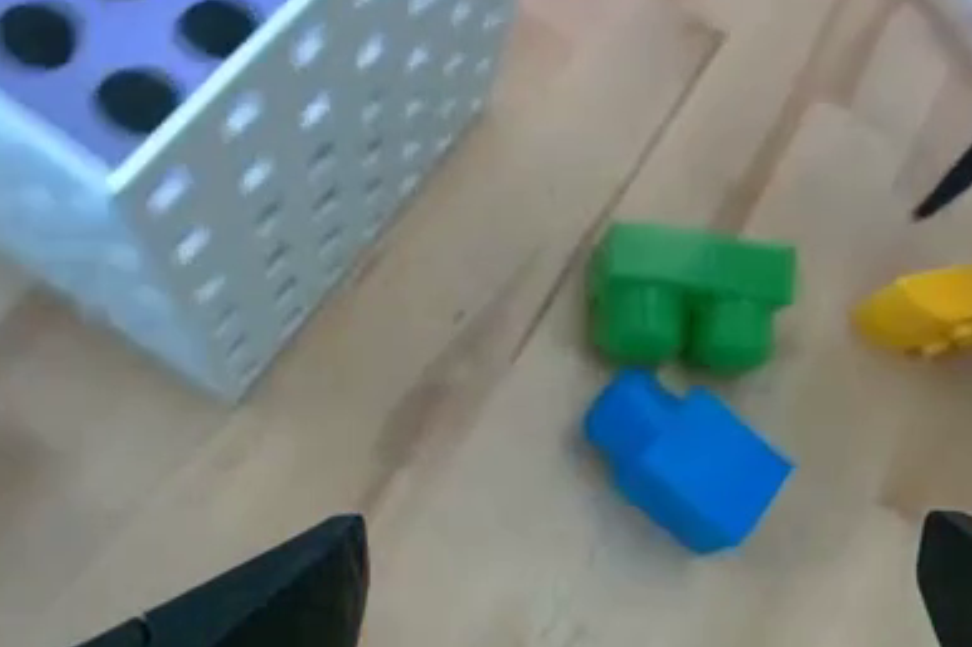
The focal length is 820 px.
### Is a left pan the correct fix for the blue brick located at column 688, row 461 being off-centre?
no

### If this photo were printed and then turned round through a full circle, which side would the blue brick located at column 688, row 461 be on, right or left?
right

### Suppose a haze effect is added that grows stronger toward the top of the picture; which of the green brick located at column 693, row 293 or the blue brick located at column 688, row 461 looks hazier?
the green brick

